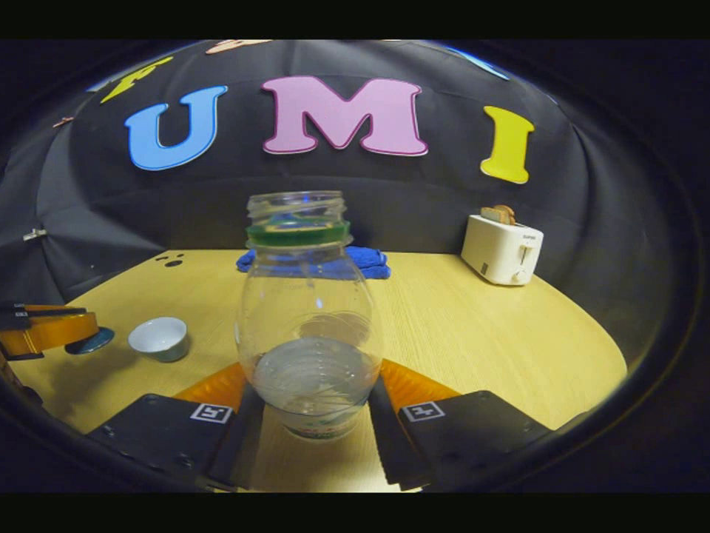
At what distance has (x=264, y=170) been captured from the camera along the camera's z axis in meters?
0.487

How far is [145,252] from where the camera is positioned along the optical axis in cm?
49.7

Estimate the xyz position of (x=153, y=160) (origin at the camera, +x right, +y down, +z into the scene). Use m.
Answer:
(-0.532, -0.375, 0.338)

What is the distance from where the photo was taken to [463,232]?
24.49 inches

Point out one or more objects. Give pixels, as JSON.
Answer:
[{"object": "lid", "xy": [89, 341]}, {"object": "water bottle", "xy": [308, 326]}]

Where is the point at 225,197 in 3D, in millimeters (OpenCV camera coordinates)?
(-342, -228, 513)

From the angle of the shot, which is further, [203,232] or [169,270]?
[203,232]

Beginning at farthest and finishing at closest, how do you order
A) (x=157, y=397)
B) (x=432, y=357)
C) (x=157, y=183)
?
1. (x=157, y=183)
2. (x=432, y=357)
3. (x=157, y=397)

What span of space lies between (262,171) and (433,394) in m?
0.595

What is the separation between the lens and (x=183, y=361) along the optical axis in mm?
200

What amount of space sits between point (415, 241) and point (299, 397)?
2.083ft

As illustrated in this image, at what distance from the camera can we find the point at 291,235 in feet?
0.246

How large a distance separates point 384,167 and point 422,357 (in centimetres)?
48.9

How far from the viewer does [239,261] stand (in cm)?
48.2

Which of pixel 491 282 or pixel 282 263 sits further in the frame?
pixel 491 282

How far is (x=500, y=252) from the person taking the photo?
431 mm

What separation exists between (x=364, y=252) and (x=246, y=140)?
1.495 ft

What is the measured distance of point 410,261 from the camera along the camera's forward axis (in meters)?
0.605
